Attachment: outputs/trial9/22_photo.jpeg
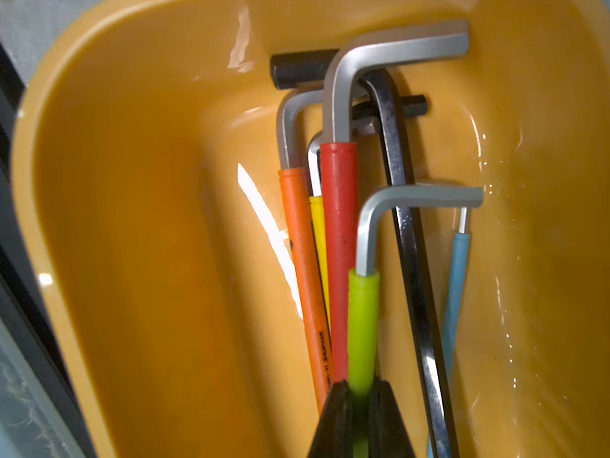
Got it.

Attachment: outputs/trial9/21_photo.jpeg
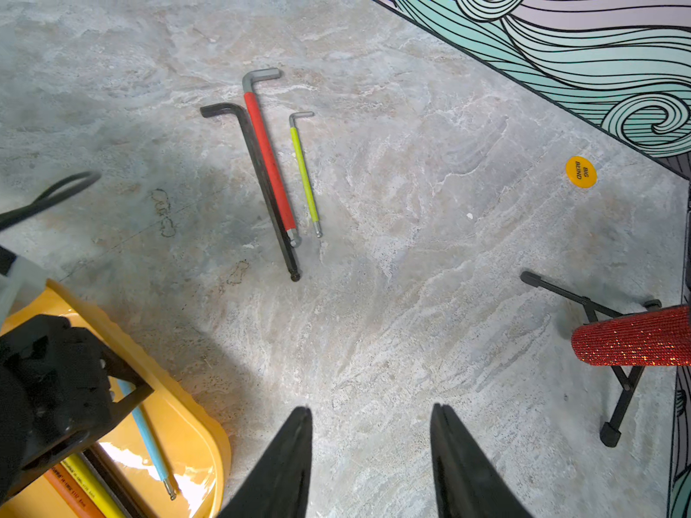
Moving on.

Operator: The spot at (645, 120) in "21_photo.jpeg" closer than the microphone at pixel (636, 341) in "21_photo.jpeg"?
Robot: Nope.
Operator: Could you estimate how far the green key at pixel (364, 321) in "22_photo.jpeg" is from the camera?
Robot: About 3.4 inches.
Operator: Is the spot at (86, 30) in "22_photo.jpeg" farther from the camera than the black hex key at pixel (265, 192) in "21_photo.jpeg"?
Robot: Nope.
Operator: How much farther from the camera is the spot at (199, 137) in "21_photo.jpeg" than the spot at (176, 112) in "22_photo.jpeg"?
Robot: 8.8 inches.
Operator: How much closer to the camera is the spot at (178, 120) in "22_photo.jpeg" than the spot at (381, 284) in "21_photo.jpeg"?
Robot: 7.8 inches.
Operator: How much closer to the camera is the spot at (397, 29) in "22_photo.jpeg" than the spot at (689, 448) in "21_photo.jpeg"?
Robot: 7.9 inches.
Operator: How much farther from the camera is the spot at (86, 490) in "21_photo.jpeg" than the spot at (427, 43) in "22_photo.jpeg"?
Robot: 5.9 inches.
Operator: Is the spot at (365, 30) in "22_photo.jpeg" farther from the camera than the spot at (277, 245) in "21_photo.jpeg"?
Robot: Nope.
